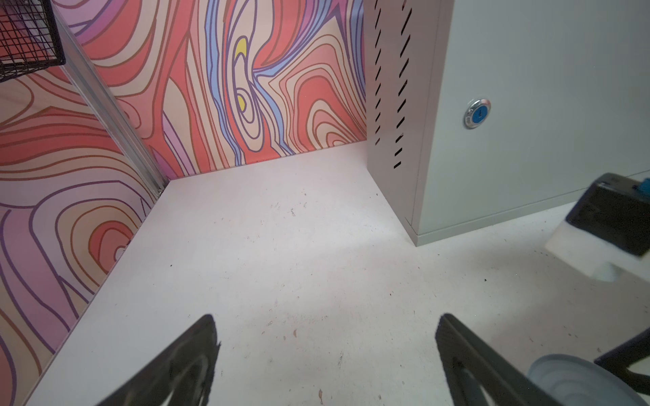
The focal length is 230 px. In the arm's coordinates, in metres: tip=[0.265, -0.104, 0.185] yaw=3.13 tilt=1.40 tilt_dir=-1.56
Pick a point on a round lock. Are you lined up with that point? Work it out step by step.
Round lock: at (477, 113)
Where the gripper would land if it went straight down: below the image
Offset right in the image ~ 0.150 m
Offset up in the image ~ 0.178 m
Image right, in the arm's axes = (cos(yaw), sin(yaw)) = (cos(3.13), sin(3.13)) = (-1.000, 0.012)
Image up, in the arm's axes = (-sin(yaw), cos(yaw)) = (-0.012, -1.000)
Move = offset right * image right + offset up * image up = 0.150 * (-1.000, 0.012) + 0.178 * (-0.012, -1.000) = (-0.152, -0.176) m
Target = tip + move = (0.265, -0.104) + (-0.152, -0.176) = (0.113, -0.280) m
Distance to move = sqrt((-0.152)**2 + (-0.176)**2) = 0.233 m
Lined up (within 0.02 m)? 0.233 >= 0.02, so no
